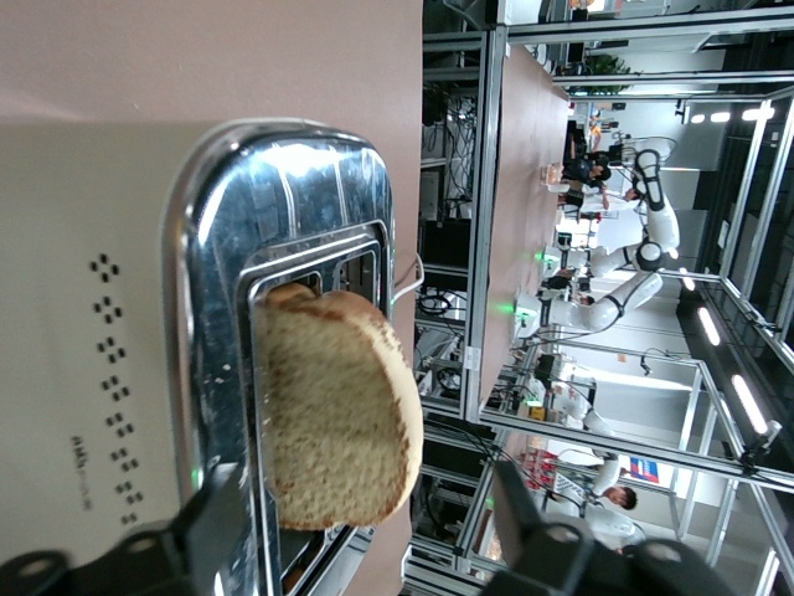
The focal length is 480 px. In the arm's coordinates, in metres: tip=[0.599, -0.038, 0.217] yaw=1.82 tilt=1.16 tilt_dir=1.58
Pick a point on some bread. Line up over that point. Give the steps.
Bread: pixel (338, 419)
Going straight down, the gripper lands at: (271, 446)
Gap right in the image: about 0.016 m
Gap up in the image: about 0.007 m
Image right, in the arm's axes = (cos(yaw), sin(yaw)) = (cos(1.82), sin(1.82)) = (-0.247, 0.969)
Image up, in the arm's axes = (-sin(yaw), cos(yaw)) = (-0.969, -0.247)
Move = gap right * image right + gap up * image up = 0.016 * (-0.247, 0.969) + 0.007 * (-0.969, -0.247) = (-0.011, 0.014) m
Goal = tip + move = (0.599, -0.038) + (-0.011, 0.014) = (0.588, -0.024) m
Distance to move = sqrt((-0.011)^2 + 0.014^2) = 0.018 m
Lined up already (within 0.02 m)? 0.018 < 0.02, so yes
